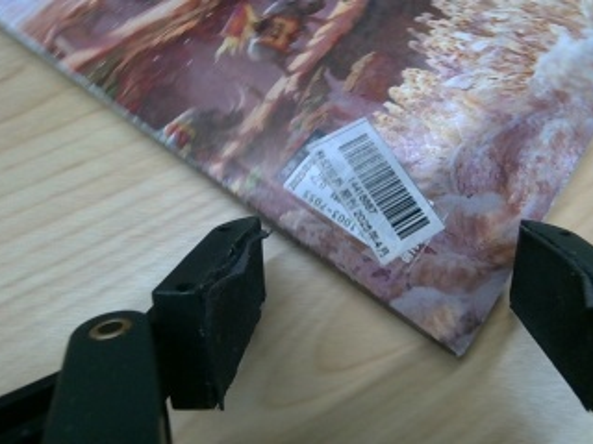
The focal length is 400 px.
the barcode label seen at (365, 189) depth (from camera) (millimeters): 109
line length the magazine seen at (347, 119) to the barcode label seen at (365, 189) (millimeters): 23
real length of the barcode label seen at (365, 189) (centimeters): 4
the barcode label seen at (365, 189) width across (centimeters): 2
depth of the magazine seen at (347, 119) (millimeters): 117
